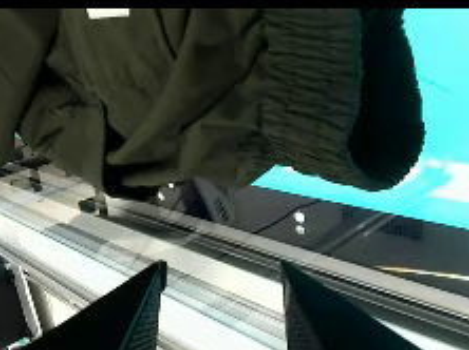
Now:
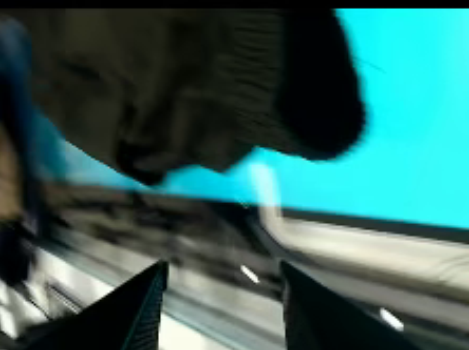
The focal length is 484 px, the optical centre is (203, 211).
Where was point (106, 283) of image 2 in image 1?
[37, 231]
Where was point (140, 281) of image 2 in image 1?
on the gripper
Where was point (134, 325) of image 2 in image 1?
on the gripper
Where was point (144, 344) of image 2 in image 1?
on the gripper
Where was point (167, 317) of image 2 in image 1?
[99, 263]
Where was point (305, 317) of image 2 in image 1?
on the gripper
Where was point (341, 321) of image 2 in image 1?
on the gripper
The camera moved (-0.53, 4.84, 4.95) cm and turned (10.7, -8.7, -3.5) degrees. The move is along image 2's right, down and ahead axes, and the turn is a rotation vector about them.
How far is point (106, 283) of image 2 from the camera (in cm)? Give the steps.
In image 1: (37, 231)
Lens distortion: small
Without the rotation = (37, 231) rotated by (-10.7, 8.7, 3.5) degrees = (109, 313)
Disparity in y = 313 - 283 = 30 px
Pixels from centre = 313 - 211 = 102 px
Depth = (focal length * move down - pixels from centre * move ahead) / disparity = (484 * 4.84 - 102 * 4.95) / 30 = (2342.56 - 504.9) / 30 = 1837.66 / 30 = 61.3 cm
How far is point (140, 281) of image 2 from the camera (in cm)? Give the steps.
In image 1: it moves with the camera, so can't triangulate
Estimated depth ~ 14.6 cm
